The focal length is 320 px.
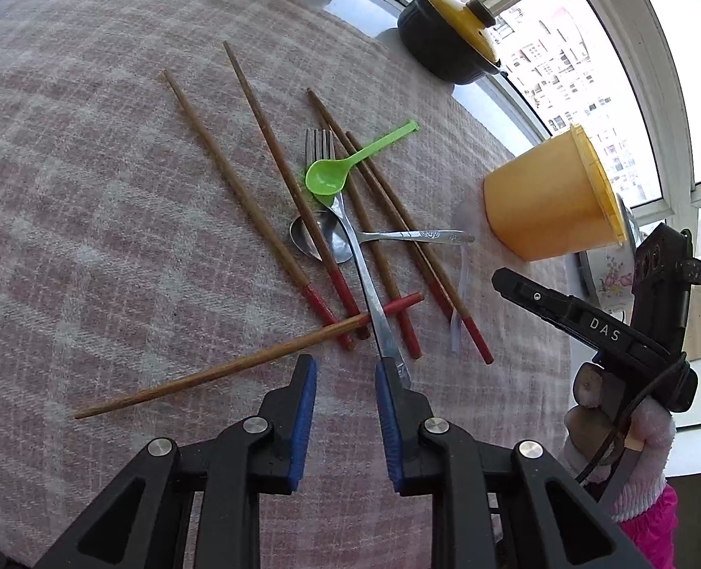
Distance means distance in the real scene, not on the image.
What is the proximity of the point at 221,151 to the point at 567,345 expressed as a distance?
0.527m

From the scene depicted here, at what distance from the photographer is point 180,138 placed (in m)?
0.151

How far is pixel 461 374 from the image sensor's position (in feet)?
0.808

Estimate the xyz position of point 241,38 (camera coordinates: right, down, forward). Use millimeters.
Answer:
(-88, -201, 187)

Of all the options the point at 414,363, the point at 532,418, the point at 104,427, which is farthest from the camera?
the point at 532,418

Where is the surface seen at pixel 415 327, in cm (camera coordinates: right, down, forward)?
(4.7, 3.1, 22.5)

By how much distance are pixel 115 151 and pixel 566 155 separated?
358mm

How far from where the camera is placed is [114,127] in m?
0.127

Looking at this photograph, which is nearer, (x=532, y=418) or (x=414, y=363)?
(x=414, y=363)

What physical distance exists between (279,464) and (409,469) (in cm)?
3.1

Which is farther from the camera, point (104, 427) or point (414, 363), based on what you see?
point (414, 363)

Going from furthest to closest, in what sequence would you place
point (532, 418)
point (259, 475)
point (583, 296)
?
point (583, 296) → point (532, 418) → point (259, 475)

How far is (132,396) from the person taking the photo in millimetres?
108

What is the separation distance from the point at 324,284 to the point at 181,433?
118 millimetres

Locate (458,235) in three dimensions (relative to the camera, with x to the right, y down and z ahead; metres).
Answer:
(0.097, -0.044, 0.269)

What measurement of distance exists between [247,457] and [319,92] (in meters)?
0.252

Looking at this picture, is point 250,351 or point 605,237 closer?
point 250,351

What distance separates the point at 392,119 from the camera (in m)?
0.266

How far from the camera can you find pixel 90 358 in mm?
107

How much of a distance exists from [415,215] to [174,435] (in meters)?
0.231

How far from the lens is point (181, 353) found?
0.135 meters

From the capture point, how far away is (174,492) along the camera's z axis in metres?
0.049

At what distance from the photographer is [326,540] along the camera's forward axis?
0.491ft
